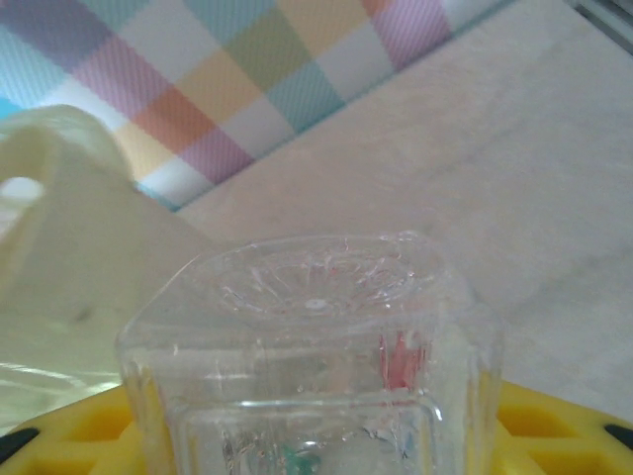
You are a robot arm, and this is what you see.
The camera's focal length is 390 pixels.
Q1. distance from the surface at (88, 355) to the surface at (45, 306)? Round it.
A1. roughly 4 centimeters

Q2. For this image, determine the depth of the surface at (275, 92). Round it.
A2. roughly 56 centimeters

Q3. How far is the surface at (45, 306) from me, looking through this camera? Round it.
A3. roughly 21 centimeters

Q4. Which object lies further away from the lens, the surface at (314, 164) or the surface at (88, 355)?
A4. the surface at (314, 164)

Q5. Which is farther away in this picture, the surface at (262, 57) or the surface at (57, 320)?
A5. the surface at (262, 57)

Q6. Guess how far the surface at (353, 49) is from the lens. Round it.
A6. roughly 53 centimeters

